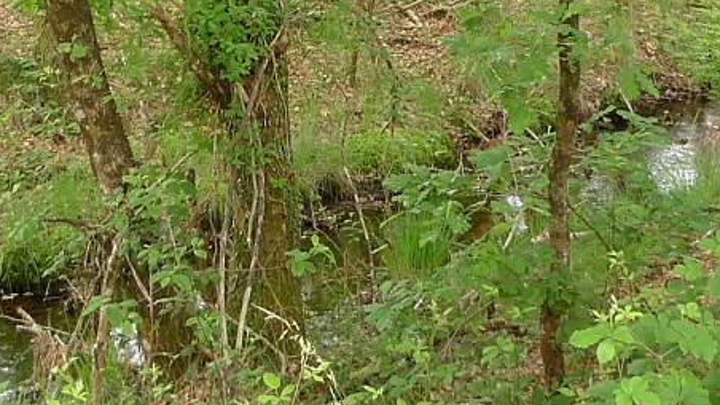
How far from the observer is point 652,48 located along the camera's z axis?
11278 millimetres

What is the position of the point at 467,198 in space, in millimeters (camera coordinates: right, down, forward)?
(845, -36, 7378)

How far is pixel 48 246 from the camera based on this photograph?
777 centimetres

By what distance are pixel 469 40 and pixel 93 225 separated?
2.19 metres

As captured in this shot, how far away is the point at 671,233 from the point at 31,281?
5256 millimetres

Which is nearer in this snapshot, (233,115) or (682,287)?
(682,287)

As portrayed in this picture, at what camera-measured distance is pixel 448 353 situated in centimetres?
472

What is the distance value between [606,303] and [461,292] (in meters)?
0.77

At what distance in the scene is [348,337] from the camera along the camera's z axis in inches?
216

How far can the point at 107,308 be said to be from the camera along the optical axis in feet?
12.5

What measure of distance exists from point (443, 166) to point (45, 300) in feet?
12.9

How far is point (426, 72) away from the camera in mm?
10202

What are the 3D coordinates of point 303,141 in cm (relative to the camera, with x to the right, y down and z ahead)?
(-52, -57, 850)

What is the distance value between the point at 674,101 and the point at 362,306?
655cm

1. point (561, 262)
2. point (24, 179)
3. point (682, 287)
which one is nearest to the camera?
point (682, 287)

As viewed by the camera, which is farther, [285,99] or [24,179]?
[24,179]

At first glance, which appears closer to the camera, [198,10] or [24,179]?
[198,10]

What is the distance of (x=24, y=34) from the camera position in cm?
1010

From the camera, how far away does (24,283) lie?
7.72 meters

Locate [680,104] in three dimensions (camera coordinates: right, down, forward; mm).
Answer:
(3654, -1125, 10715)

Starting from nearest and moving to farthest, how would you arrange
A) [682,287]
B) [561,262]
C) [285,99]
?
[682,287] < [561,262] < [285,99]

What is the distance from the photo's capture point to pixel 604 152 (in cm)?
435

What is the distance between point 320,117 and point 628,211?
4795 mm
